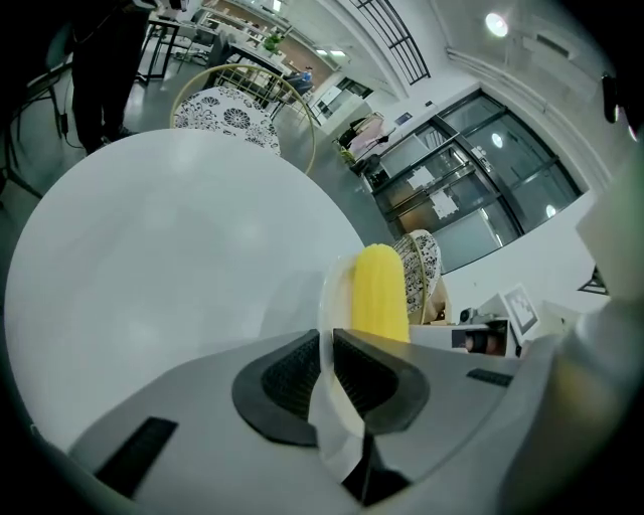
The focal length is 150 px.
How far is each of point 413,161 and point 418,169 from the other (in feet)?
0.896

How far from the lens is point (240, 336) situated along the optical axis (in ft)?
0.368

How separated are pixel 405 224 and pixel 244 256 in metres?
3.703

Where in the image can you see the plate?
(328, 322)

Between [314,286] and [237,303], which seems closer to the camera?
[237,303]

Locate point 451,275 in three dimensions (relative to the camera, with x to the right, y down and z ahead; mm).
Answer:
(2351, 353, 2337)

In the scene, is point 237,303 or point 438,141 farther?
point 438,141

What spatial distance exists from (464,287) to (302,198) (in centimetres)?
323.5

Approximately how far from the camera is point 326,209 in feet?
0.969

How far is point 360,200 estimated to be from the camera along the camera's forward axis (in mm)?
2952

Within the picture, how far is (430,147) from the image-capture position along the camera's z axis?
2796 millimetres

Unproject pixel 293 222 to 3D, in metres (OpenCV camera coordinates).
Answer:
(-0.046, -0.049, 0.219)

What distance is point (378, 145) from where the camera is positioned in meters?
3.221

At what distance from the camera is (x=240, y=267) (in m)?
0.140

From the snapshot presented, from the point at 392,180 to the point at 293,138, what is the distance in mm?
2579

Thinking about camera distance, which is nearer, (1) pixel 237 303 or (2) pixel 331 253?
(1) pixel 237 303

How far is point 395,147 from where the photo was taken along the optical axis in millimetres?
3341

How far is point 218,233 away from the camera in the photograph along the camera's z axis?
136 mm

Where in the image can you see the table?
[171, 251]

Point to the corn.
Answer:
(379, 293)
